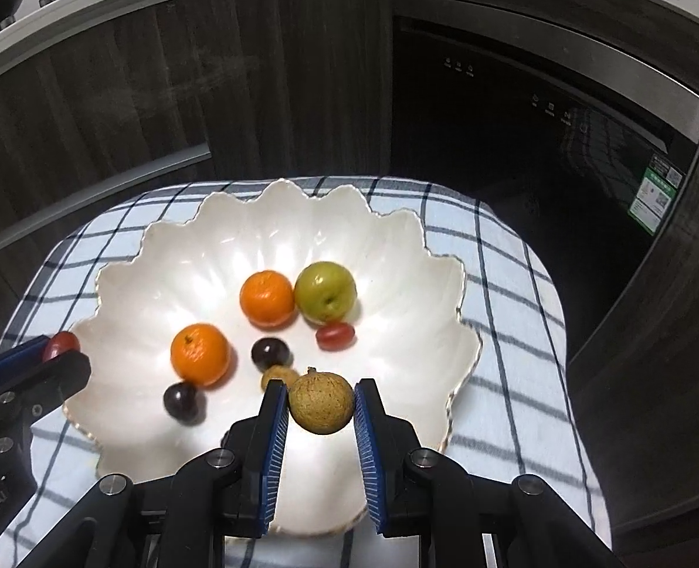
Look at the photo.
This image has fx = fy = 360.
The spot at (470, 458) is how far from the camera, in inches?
8.3 inches
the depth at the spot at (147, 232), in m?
0.278 meters
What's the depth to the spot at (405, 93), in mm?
662 millimeters
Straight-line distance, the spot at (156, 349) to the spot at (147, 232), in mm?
103 millimeters
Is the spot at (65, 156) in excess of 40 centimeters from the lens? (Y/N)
Y
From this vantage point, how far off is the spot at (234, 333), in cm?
27.9 centimeters
